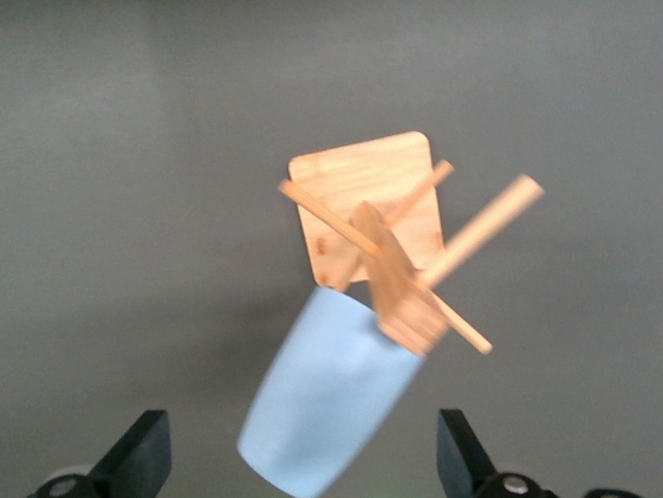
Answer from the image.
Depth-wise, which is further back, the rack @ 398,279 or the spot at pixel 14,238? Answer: the spot at pixel 14,238
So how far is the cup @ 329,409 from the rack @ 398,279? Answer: 3.1 inches
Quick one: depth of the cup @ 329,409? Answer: 9.5 inches
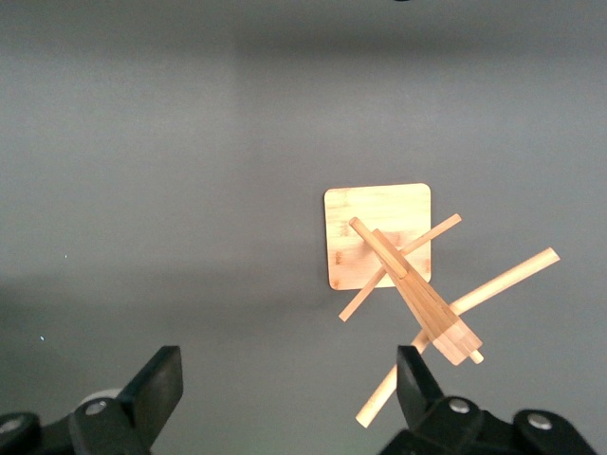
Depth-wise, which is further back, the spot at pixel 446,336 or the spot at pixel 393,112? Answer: the spot at pixel 393,112
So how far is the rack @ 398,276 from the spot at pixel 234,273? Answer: 12.4 inches
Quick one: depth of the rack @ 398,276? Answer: 13.9 inches
